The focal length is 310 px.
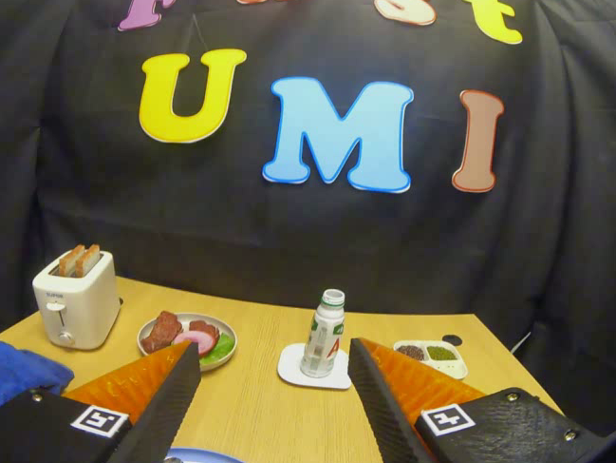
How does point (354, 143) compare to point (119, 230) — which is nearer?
point (354, 143)

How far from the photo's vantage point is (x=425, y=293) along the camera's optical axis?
769mm

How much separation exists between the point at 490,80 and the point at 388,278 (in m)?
0.64

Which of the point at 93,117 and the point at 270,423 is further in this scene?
the point at 93,117

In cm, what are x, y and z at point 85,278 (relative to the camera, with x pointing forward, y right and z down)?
(46.8, -41.1, 10.4)

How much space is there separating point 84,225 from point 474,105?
1.18 meters

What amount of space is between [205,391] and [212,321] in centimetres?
21.6

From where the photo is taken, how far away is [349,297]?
0.79 meters

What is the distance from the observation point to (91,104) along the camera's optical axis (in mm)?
687

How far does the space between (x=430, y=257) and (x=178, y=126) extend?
2.407 feet

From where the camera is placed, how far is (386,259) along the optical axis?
74.9 centimetres

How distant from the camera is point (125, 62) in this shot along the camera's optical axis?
648 millimetres

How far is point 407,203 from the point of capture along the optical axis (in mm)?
704

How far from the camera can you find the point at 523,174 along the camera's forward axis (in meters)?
0.64

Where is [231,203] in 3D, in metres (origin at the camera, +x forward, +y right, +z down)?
(0.740, -0.187, -0.077)

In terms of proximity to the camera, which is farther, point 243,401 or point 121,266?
point 121,266

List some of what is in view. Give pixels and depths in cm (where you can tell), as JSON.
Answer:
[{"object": "white toaster", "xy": [76, 300], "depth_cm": 42.5}, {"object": "folded blue cloth", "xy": [3, 373]}, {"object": "white coaster", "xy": [294, 376], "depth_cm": 52.4}, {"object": "small bottle", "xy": [325, 334], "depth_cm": 49.5}, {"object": "small white tray", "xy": [438, 354], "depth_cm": 58.5}]

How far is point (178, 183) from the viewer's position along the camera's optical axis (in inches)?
28.97
